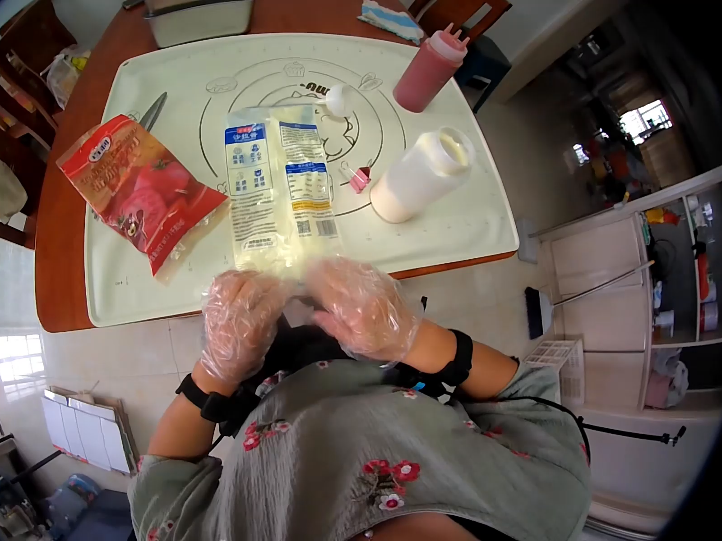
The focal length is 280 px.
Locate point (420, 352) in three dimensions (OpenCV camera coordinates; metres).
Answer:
(0.067, 0.089, 0.293)

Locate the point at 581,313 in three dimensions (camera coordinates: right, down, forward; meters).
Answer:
(1.484, 0.270, 1.391)

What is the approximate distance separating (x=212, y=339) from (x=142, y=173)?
0.729 feet

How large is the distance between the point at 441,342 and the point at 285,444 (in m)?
0.197

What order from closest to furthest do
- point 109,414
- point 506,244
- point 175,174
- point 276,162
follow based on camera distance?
point 175,174 < point 276,162 < point 506,244 < point 109,414

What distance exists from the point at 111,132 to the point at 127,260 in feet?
0.662

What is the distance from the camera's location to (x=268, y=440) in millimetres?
209

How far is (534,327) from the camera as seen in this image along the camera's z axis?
1474 mm

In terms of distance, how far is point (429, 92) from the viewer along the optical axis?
394 millimetres

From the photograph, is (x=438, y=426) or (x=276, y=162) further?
(x=276, y=162)

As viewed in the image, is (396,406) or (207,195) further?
(207,195)

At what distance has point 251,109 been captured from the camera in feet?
1.094

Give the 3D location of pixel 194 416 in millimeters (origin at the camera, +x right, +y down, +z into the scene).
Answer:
(-180, 165, 237)

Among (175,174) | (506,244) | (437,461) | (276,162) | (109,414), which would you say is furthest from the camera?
(109,414)

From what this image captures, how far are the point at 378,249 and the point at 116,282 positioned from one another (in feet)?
1.141

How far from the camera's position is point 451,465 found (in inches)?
6.33

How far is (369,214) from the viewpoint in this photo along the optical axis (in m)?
0.374

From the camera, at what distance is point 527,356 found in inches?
59.17

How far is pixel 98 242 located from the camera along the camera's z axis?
24.0 cm

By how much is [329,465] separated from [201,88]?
1.697ft

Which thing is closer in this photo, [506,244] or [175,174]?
[175,174]

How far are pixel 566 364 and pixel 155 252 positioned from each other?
82.72 inches

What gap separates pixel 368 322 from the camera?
0.272m
